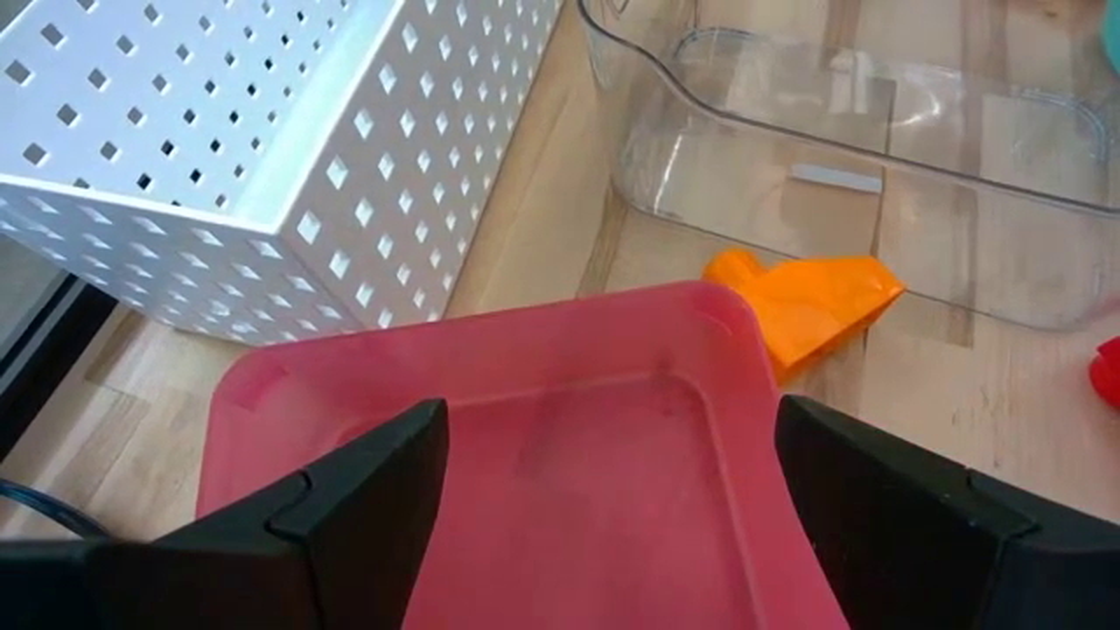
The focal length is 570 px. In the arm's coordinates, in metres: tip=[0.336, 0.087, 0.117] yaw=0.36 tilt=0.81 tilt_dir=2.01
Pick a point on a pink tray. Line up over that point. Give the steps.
Pink tray: at (616, 525)
Spot straight below the gripper: (619, 514)
Offset right in the image ≈ -0.002 m
Offset up in the image ≈ -0.005 m
Image right, in the arm's axes = (cos(yaw), sin(yaw)) = (cos(0.36), sin(0.36)) = (0.936, 0.352)
Image up, in the arm's axes = (-sin(yaw), cos(yaw)) = (-0.352, 0.936)
Move = offset right × image right + offset up × image up = -0.002 × (0.936, 0.352) + (-0.005) × (-0.352, 0.936) = (0.000, -0.005) m
Goal = tip + move = (0.336, 0.087) + (0.000, -0.005) = (0.336, 0.082) m
Distance to move = √(0.000² + (-0.005)²) = 0.005 m
Lined up already (within 0.02 m)? 0.005 < 0.02, so yes
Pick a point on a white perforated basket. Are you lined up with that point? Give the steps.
White perforated basket: at (254, 142)
Spot straight below the gripper: (619, 514)
Offset right in the image ≈ -0.194 m
Offset up in the image ≈ 0.198 m
Image right, in the arm's axes = (cos(yaw), sin(yaw)) = (cos(0.36), sin(0.36)) = (0.936, 0.352)
Image up, in the arm's axes = (-sin(yaw), cos(yaw)) = (-0.352, 0.936)
Move = offset right × image right + offset up × image up = -0.194 × (0.936, 0.352) + 0.198 × (-0.352, 0.936) = (-0.251, 0.117) m
Goal = tip + move = (0.336, 0.087) + (-0.251, 0.117) = (0.085, 0.204) m
Distance to move = √((-0.251)² + 0.117²) = 0.277 m
Lined up (within 0.02 m)? 0.277 ≥ 0.02, so no
